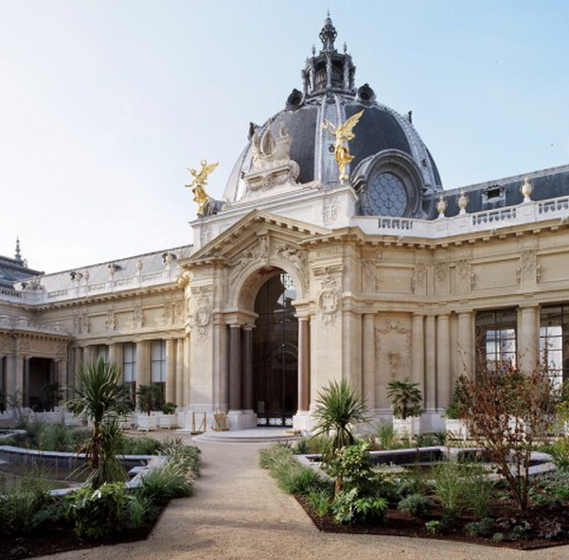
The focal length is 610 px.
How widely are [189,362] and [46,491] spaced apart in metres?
27.0

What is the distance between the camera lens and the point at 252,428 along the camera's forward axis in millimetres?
33891

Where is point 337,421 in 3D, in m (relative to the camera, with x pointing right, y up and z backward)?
(1.18, -3.16, -13.61)

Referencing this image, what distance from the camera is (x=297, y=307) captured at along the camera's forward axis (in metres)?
32.2

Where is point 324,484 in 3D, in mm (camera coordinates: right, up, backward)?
(896, -4617, -13729)

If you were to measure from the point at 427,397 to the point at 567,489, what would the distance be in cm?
1847

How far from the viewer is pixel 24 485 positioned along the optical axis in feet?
39.6

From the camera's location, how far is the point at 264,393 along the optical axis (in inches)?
1416

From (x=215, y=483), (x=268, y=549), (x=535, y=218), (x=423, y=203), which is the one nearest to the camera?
(x=268, y=549)

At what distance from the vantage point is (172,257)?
4455 cm

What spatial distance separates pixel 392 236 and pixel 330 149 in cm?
683

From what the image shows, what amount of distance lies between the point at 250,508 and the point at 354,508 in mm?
2597

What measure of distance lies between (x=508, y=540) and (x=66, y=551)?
732 cm

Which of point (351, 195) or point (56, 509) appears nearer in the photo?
point (56, 509)

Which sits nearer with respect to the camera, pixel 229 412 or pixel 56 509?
pixel 56 509

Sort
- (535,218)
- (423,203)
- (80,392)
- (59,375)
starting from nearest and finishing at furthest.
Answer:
(80,392) → (535,218) → (423,203) → (59,375)

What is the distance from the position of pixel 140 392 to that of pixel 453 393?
18.5m

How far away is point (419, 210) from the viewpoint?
1433 inches

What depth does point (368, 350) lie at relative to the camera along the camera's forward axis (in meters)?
30.9

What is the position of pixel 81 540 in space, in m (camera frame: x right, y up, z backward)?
(-3.49, -4.50, -10.50)

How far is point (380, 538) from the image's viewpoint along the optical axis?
10.5 m

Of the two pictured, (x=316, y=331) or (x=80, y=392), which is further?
(x=316, y=331)

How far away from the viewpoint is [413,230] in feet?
104
